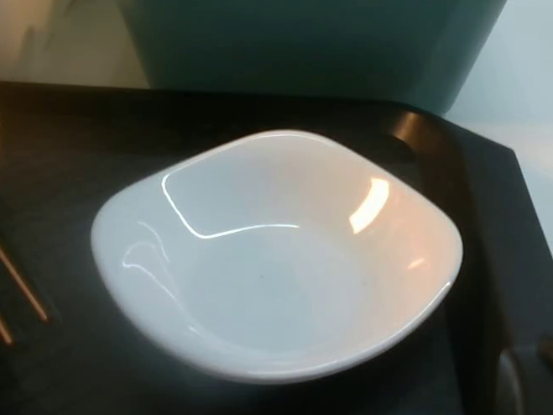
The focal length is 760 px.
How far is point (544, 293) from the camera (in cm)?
27.2
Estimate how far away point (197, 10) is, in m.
0.358
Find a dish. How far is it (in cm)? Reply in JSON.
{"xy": [280, 255], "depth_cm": 31.9}
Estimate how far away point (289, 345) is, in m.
0.281
